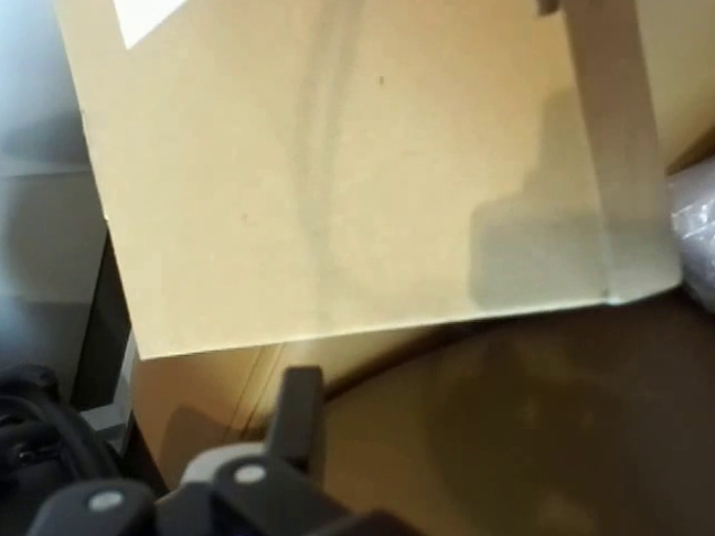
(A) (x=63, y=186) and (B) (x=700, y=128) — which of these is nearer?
(B) (x=700, y=128)

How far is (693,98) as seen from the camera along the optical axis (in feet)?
1.093

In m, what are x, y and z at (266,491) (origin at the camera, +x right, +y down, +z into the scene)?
(-0.012, 0.031, 0.110)

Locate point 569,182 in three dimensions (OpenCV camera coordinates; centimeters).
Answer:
(4.3, -1.7, 16.4)

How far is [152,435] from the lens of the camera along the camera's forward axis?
0.404m

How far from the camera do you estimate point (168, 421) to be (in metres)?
0.385

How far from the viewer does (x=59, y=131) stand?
5.701 feet

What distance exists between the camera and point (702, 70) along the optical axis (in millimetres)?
321

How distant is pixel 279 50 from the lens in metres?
0.229

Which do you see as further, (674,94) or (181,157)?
(674,94)

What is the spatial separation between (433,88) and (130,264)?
0.582 feet

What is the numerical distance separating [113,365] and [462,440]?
1943mm

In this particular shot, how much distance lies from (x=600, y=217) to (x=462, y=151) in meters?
0.038

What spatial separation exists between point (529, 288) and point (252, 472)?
0.085 m

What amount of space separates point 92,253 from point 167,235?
183.7 cm

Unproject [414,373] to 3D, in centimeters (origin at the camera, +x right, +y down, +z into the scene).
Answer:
(2.4, 4.4, 33.6)

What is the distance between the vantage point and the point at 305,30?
22.0cm

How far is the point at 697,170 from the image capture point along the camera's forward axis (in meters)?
0.367

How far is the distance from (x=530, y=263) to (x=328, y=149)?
0.072m

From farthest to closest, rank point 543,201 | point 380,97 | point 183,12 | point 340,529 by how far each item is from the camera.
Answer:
point 183,12
point 380,97
point 543,201
point 340,529

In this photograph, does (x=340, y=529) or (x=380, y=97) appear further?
(x=380, y=97)

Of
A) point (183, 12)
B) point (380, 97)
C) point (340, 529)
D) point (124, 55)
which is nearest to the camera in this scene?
point (340, 529)

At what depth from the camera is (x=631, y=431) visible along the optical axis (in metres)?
0.326
